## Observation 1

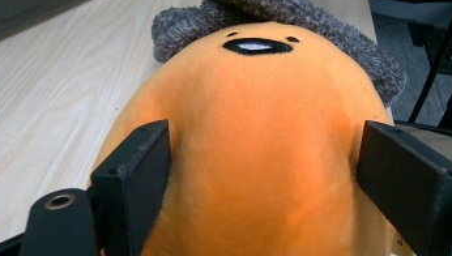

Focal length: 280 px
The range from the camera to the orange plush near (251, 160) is 7 cm.
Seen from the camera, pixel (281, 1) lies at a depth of 14 cm.
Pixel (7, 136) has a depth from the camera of 21 cm.
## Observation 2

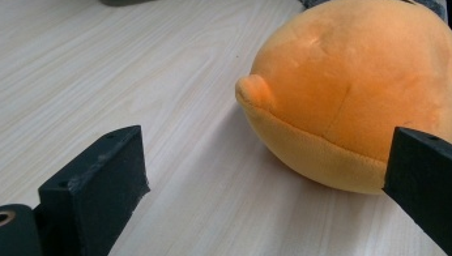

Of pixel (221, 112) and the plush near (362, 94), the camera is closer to the plush near (362, 94).
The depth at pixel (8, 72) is 26 cm.
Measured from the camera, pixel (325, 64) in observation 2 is 14 cm away.
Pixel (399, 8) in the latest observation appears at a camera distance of 15 cm.
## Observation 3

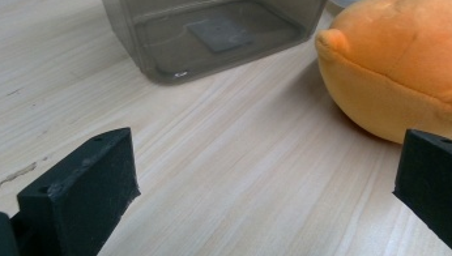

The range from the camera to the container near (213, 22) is 22 cm.
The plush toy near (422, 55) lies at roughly 15 cm from the camera.
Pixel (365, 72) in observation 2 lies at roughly 13 cm from the camera.
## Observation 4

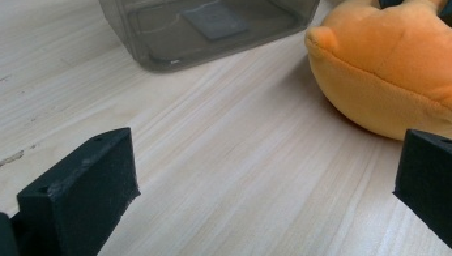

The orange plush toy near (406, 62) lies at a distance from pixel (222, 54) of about 15 cm.
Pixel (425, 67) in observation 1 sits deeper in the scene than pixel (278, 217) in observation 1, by 103 cm.
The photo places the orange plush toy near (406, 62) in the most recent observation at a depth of 15 cm.
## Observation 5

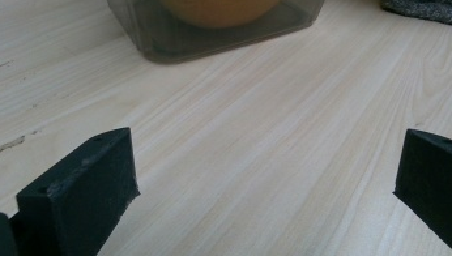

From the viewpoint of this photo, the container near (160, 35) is 22 cm away.
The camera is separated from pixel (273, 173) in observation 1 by 7 cm.
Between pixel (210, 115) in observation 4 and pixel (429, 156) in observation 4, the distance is 16 cm.
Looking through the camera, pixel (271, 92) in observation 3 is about 25 cm away.
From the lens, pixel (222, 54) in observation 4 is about 26 cm away.
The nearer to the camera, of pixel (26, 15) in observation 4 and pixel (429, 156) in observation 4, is pixel (429, 156) in observation 4.
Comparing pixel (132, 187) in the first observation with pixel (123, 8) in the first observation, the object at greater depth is pixel (123, 8) in the first observation.
